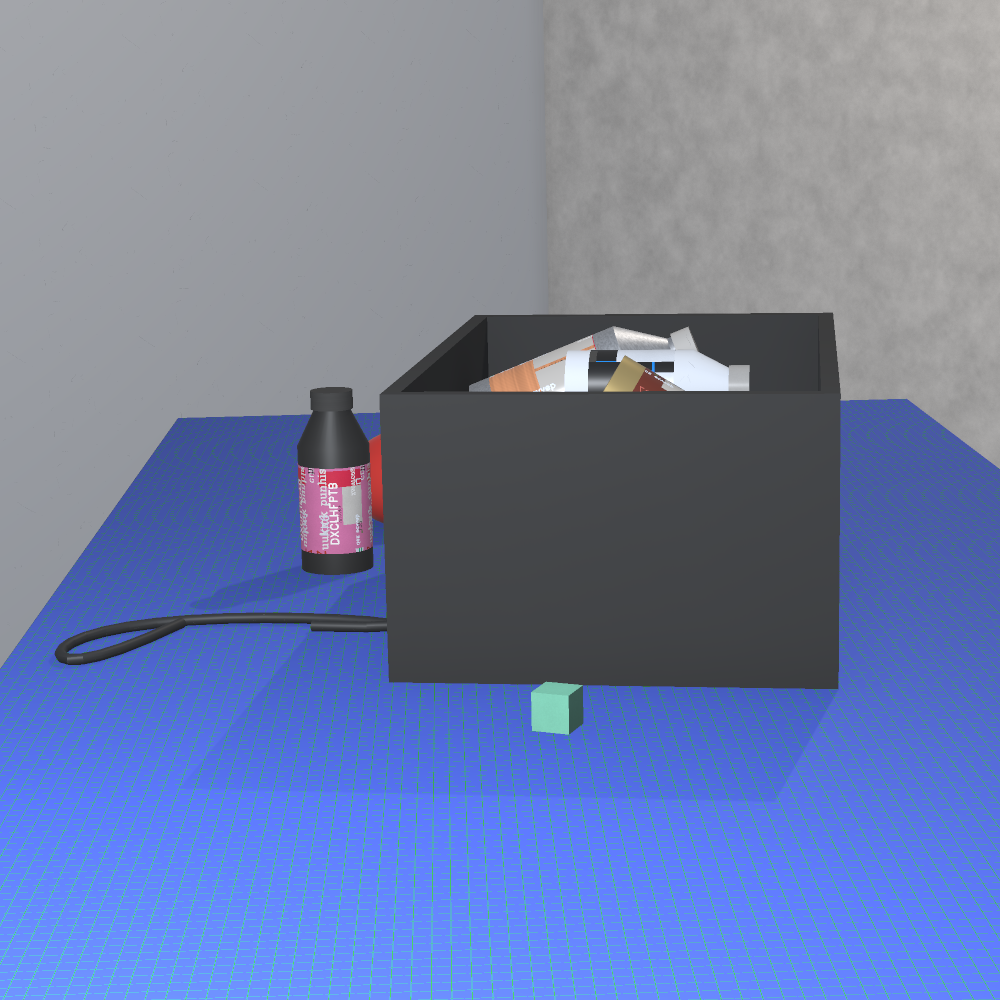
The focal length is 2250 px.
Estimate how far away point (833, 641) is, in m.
1.278
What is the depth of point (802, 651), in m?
1.281
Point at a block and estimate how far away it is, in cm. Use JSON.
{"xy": [557, 708], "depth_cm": 121.0}
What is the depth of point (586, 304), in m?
4.735
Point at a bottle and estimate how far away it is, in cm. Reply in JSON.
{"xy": [334, 487], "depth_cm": 157.8}
